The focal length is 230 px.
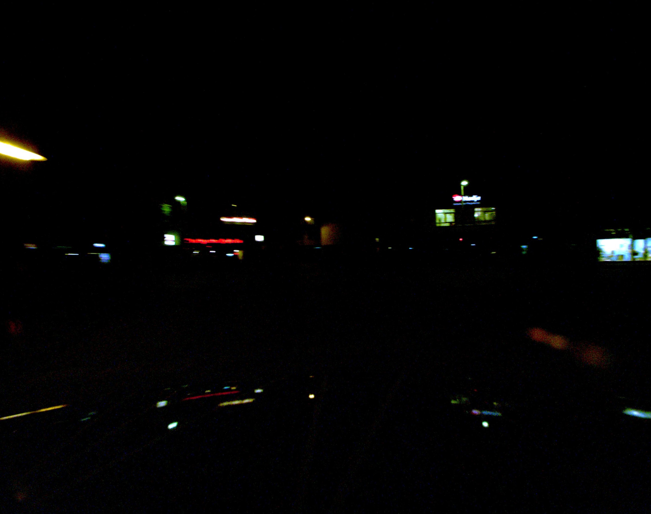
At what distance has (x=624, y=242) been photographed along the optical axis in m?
23.2

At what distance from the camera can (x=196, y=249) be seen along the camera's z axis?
1208 inches

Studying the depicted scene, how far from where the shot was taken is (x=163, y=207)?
23631 millimetres

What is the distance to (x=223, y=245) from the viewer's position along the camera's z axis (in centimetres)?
3211

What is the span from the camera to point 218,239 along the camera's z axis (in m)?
31.9

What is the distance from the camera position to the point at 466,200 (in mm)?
24695

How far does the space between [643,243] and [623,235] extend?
526 cm

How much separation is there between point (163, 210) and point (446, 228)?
3035cm

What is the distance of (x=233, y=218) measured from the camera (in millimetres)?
32730

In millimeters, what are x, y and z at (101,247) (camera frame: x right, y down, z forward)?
(-30295, -1683, 30690)

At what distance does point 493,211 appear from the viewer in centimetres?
2454

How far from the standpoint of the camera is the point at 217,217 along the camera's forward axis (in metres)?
31.9

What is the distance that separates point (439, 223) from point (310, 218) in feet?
74.0

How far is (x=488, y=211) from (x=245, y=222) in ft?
101

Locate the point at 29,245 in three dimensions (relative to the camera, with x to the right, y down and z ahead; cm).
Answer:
(-4279, -209, 3288)

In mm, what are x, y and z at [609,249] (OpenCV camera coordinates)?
(29386, -1024, 23760)
